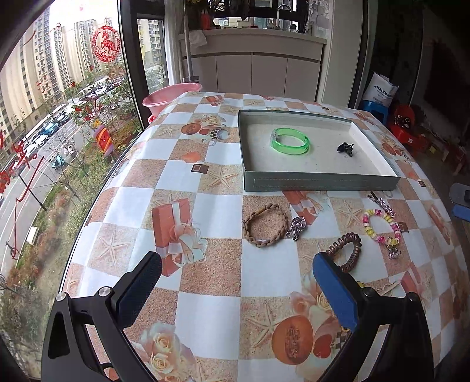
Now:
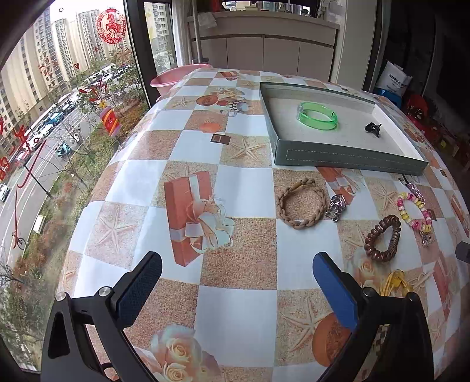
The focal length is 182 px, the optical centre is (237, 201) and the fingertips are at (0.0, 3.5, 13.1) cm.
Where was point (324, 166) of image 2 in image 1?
[290, 190]
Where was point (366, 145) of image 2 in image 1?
[335, 166]
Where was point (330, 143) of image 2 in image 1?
[295, 170]
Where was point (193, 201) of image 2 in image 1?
[174, 225]
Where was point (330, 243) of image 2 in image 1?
[288, 259]
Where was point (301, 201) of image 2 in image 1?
[265, 223]
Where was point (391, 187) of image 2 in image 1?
[358, 204]
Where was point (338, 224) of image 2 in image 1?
[297, 243]
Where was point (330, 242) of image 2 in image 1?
[288, 258]
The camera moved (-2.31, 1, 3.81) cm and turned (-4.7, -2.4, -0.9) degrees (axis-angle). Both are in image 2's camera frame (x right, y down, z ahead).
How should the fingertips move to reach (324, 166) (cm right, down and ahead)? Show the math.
Match in image 1: (290, 190)
Lens distortion: too large to triangulate
Estimated depth: about 20.6 cm
Right of the camera: about 10.9 cm
Down from the camera: about -4.3 cm
Offset = (right, down, depth) - fingertips = (10.9, -4.3, 20.6) - (0.0, 3.5, 13.1) = (10.9, -7.8, 7.5) cm
If I closed now, would that point be between the fingertips? no
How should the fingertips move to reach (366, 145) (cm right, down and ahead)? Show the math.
Match in image 1: (335, 166)
Lens distortion: too large to triangulate
Estimated depth: about 23.2 cm
Right of the camera: about 21.3 cm
Down from the camera: about -9.2 cm
Offset = (right, down, depth) - fingertips = (21.3, -9.2, 23.2) - (0.0, 3.5, 13.1) = (21.3, -12.7, 10.1) cm
If I closed now, would that point be between the fingertips? no
